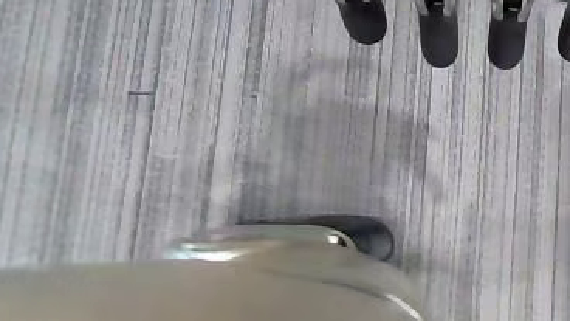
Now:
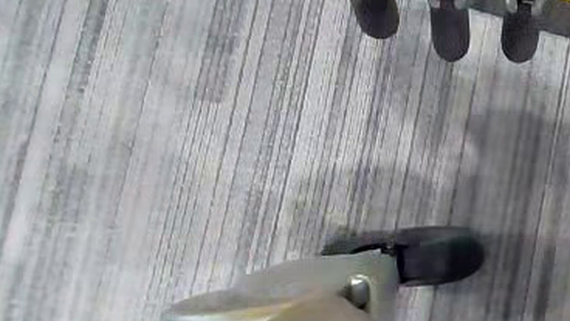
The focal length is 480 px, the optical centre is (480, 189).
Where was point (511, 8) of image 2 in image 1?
on the gripper
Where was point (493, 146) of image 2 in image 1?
out of view
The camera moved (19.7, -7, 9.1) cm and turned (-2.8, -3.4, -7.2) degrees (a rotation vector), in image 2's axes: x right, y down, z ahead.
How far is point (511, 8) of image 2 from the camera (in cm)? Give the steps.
Match in image 1: it moves with the camera, so can't triangulate
Depth by eye ≈ 17.4 cm
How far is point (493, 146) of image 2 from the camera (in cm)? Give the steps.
Match in image 1: out of view, so can't triangulate
Depth by eye ≈ 60.8 cm
